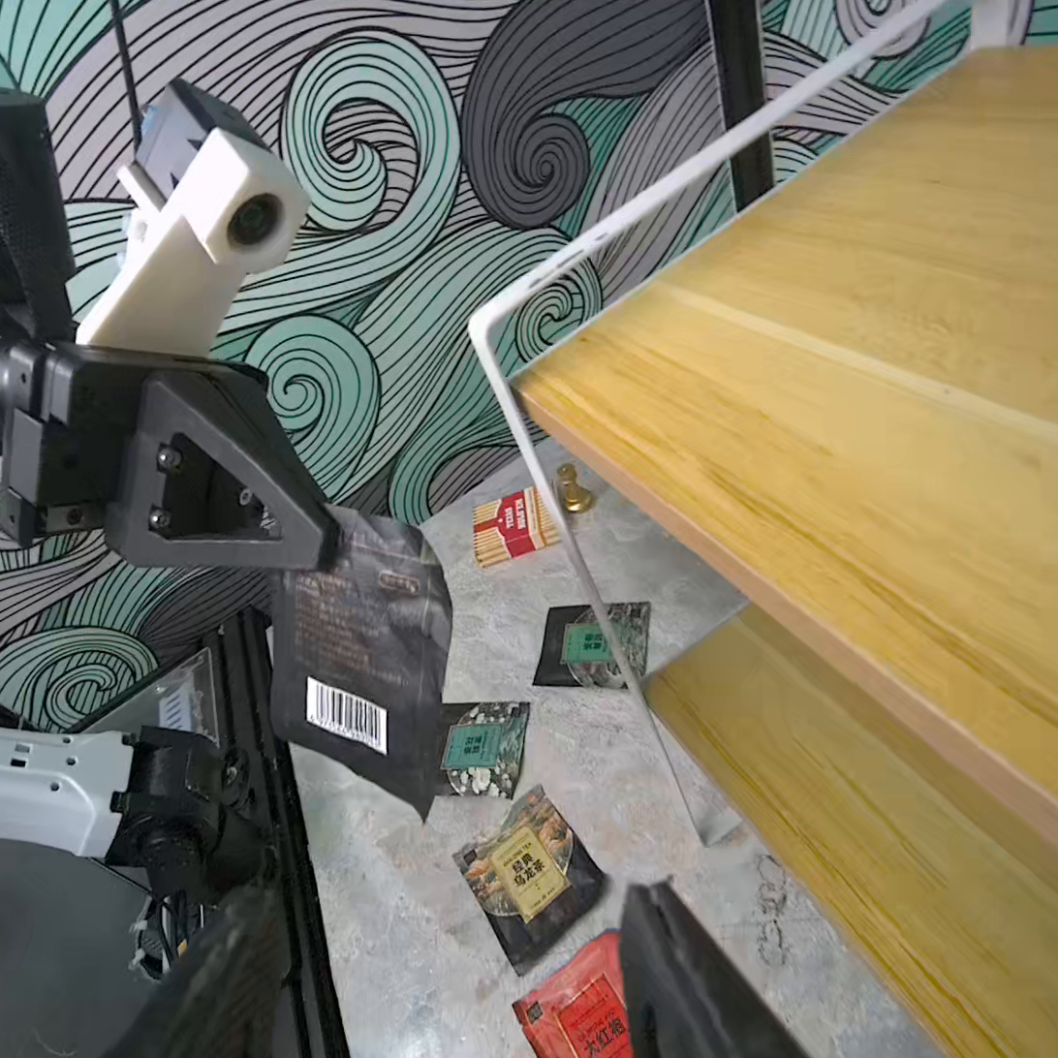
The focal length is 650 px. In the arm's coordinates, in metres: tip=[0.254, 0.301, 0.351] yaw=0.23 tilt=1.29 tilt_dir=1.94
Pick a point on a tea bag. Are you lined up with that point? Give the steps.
Tea bag: at (360, 668)
Spot straight below the gripper: (497, 965)
Offset right in the image ≈ -0.059 m
Offset up in the image ≈ 0.099 m
Image right, in the arm's axes = (cos(yaw), sin(yaw)) = (cos(0.23), sin(0.23)) = (0.974, 0.228)
Image up, in the arm's axes = (-sin(yaw), cos(yaw)) = (-0.228, 0.974)
Move = offset right × image right + offset up × image up = -0.059 × (0.974, 0.228) + 0.099 × (-0.228, 0.974) = (-0.080, 0.083) m
Target = tip + move = (0.254, 0.301) + (-0.080, 0.083) = (0.174, 0.384) m
Length of the move = √((-0.080)² + 0.083²) = 0.115 m
Lined up (within 0.02 m)? 0.115 ≥ 0.02, so no
